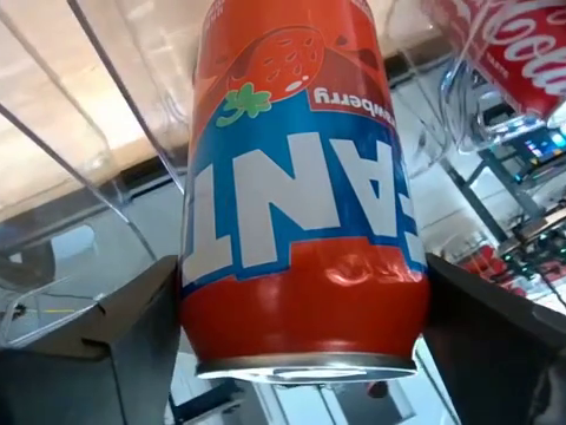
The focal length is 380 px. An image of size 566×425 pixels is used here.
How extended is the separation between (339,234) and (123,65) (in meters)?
0.194

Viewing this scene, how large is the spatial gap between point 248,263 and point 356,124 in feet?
0.137

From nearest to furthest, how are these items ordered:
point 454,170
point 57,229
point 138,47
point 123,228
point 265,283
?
point 265,283 < point 138,47 < point 57,229 < point 123,228 < point 454,170

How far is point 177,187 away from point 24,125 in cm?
12.6

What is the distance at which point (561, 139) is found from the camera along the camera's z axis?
114.41 inches

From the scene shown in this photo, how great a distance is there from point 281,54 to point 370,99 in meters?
0.026

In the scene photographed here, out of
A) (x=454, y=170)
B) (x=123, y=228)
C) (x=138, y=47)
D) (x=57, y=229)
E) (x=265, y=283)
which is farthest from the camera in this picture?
(x=454, y=170)

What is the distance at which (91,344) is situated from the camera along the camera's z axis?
5.9 centimetres

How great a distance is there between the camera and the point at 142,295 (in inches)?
3.04

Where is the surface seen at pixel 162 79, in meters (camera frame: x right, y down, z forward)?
(-0.077, -0.084, 0.237)

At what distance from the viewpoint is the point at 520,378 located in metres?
0.071

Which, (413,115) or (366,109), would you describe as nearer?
(366,109)

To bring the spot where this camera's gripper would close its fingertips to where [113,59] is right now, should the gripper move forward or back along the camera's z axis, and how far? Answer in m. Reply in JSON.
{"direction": "forward", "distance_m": 0.101}

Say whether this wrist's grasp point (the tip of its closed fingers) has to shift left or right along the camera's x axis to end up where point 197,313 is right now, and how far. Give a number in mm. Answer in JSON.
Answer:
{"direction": "left", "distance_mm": 22}

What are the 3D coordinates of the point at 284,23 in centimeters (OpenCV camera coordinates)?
(0.0, -5.1, 10.3)

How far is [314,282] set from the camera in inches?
2.97

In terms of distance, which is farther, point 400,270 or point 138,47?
point 138,47

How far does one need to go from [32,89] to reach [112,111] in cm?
4.8

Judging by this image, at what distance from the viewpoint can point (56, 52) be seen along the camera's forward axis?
0.192 m

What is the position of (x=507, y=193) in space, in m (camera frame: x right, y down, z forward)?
(1.785, -0.156, 3.161)

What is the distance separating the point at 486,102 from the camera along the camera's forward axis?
26.8 centimetres

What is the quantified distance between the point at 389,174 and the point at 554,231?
3560 millimetres

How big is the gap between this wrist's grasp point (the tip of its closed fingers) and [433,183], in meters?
3.494

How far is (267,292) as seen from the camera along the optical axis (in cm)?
7.6

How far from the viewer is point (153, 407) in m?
0.078

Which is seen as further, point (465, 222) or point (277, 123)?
point (465, 222)

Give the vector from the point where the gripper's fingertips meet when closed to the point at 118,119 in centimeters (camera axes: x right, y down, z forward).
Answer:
(-11.3, -8.0, 13.9)
